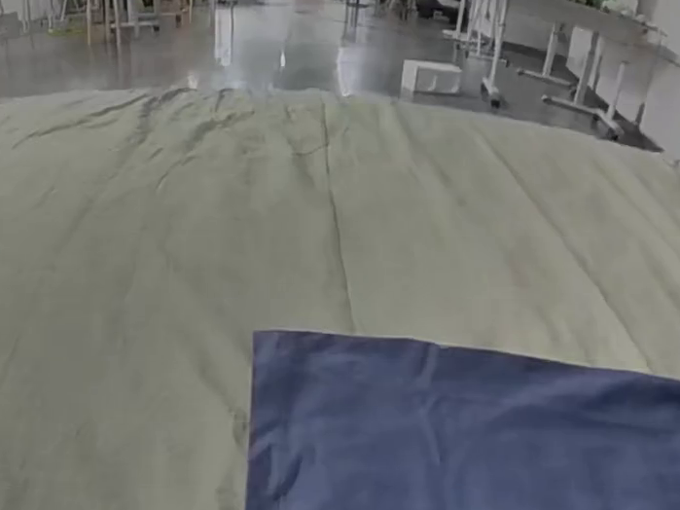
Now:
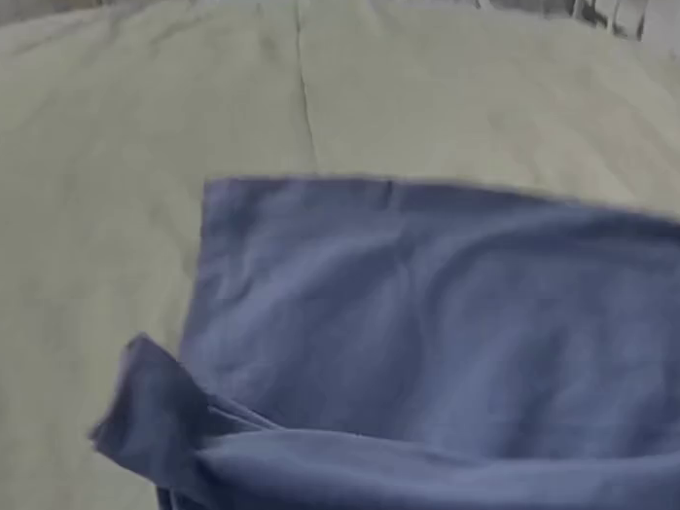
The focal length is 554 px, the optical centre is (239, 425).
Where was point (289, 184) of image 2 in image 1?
[332, 343]
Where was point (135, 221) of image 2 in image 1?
[184, 372]
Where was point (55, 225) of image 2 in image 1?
[105, 366]
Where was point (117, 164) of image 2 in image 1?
[161, 299]
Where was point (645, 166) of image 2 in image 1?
[651, 314]
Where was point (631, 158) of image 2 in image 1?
[639, 305]
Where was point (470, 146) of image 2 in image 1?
[493, 300]
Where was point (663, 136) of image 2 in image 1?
[669, 274]
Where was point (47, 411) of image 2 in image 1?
out of view
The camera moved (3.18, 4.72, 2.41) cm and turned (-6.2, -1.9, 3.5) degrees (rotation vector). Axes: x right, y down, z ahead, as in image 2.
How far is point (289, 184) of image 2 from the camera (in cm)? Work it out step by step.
Match in image 1: (332, 343)
Lens distortion: too large to triangulate
Depth ≈ 28.8 cm
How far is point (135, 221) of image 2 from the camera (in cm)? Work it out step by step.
Match in image 1: (184, 372)
Lens distortion: too large to triangulate
Depth ≈ 27.6 cm
